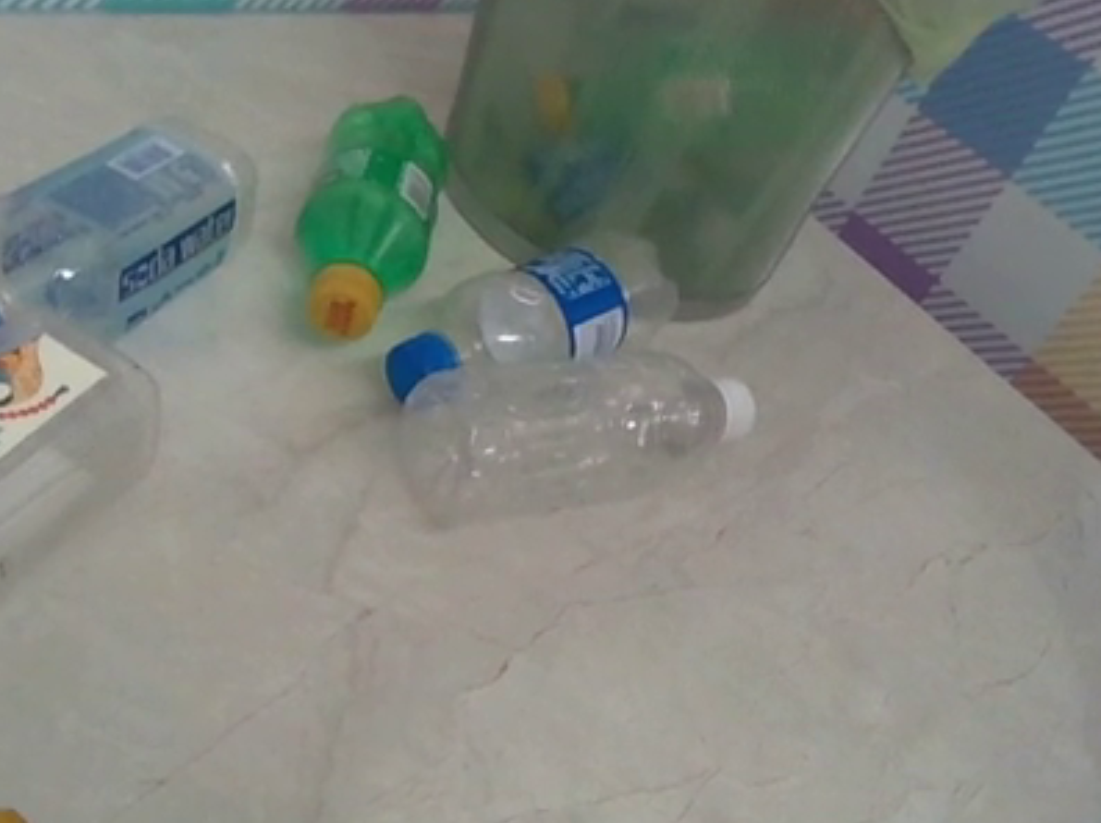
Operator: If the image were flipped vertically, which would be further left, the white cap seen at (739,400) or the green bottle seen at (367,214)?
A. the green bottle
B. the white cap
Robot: A
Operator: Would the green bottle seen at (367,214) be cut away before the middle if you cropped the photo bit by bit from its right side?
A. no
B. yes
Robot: A
